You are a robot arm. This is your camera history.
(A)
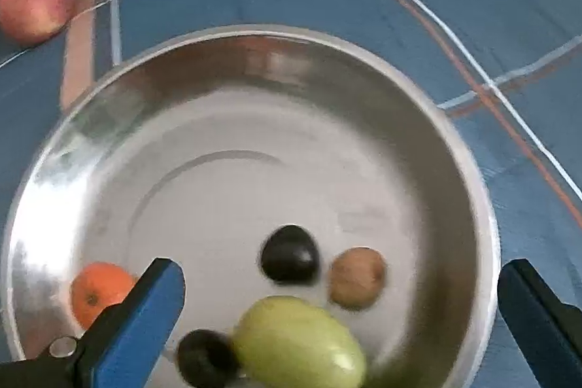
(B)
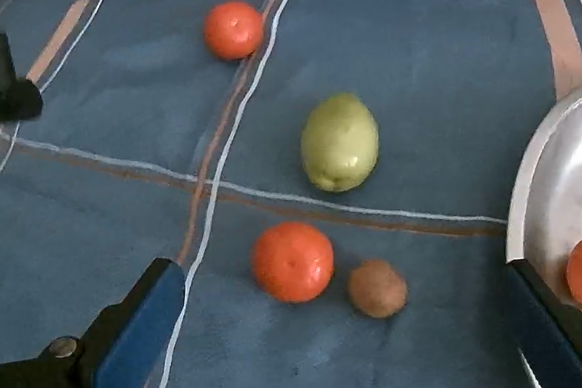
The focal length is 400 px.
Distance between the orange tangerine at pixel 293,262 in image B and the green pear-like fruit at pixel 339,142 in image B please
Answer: 2.3 inches
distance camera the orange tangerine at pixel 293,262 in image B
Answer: 6.3 inches
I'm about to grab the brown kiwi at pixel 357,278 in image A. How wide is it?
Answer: 0.9 inches
